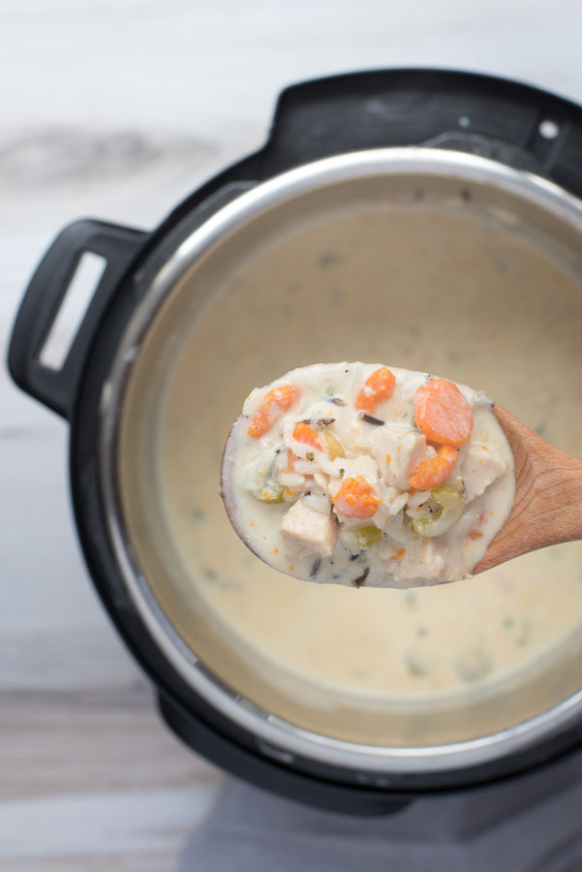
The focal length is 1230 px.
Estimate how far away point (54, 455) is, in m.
0.493
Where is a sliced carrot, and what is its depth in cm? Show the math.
Pixel: (443, 413)
Edge pixels: (425, 382), (460, 445)
Span in the image = sqrt((460 - 425)**2 + (445 - 382)**2) = 72 px
True span ~ 2.1 cm
Distance from the camera = focal length * true span / span in the image = 1230 * 2.1 / 72 = 35.9 cm
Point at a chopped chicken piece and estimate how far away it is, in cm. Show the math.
Pixel: (399, 453)
Edge pixels: (397, 427), (402, 489)
Span in the image = sqrt((402 - 397)**2 + (489 - 427)**2) = 62 px
True span ~ 1.8 cm
Distance from the camera = focal length * true span / span in the image = 1230 * 1.8 / 62 = 35.7 cm
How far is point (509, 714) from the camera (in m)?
0.444
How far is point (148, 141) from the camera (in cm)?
48.7
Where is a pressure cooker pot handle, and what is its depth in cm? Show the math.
Pixel: (52, 304)
Edge pixels: (31, 395), (105, 223)
Span in the image = sqrt((105 - 31)**2 + (395 - 223)**2) = 187 px
True span ~ 6.7 cm
Distance from the camera = focal length * true span / span in the image = 1230 * 6.7 / 187 = 44.1 cm
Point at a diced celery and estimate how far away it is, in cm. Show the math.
Pixel: (438, 513)
Edge pixels: (415, 532), (459, 493)
Span in the image = sqrt((459 - 415)**2 + (532 - 493)**2) = 59 px
True span ~ 1.7 cm
Distance from the camera = focal length * true span / span in the image = 1230 * 1.7 / 59 = 35.4 cm
